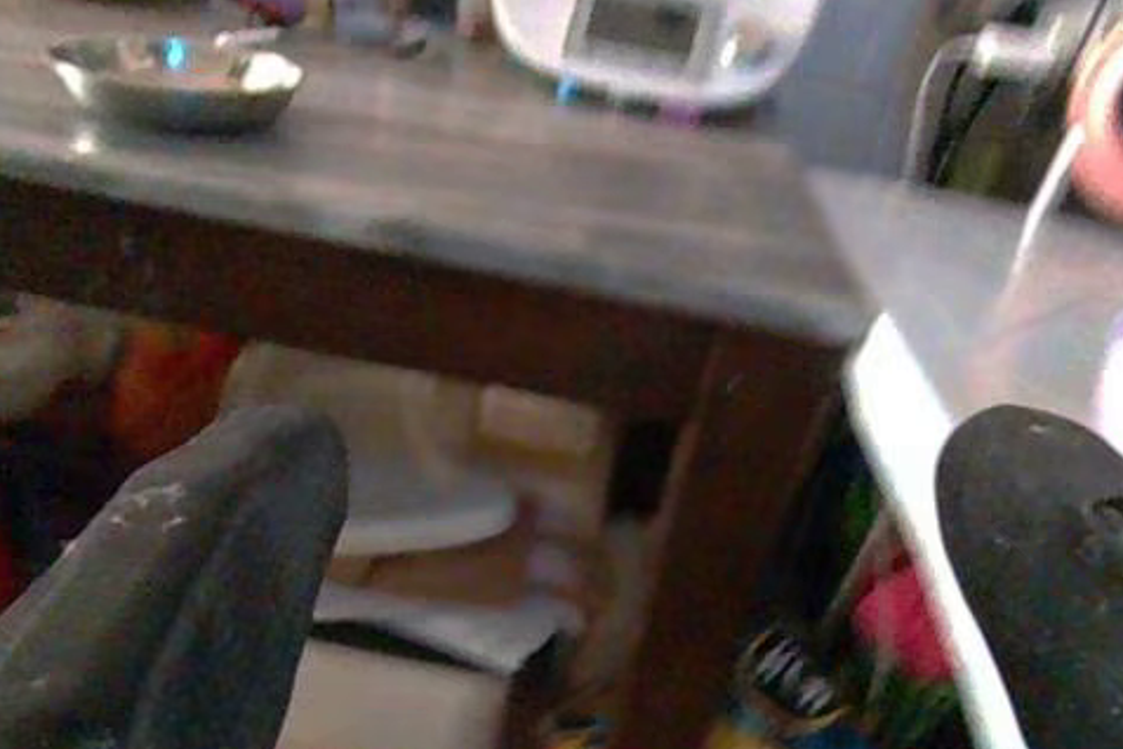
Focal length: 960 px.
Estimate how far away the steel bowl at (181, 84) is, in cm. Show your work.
True size ≈ 12.2 cm
Opposite edges: (55, 70), (291, 97)
Size in pixels = √((291 - 55)² + (97 - 70)²) = 238 px
Depth = focal length · true size / size in pixels = 960 · 12.2 / 238 = 49.2 cm
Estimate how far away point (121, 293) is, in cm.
50.3
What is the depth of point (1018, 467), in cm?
8.8
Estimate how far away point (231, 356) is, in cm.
104.8
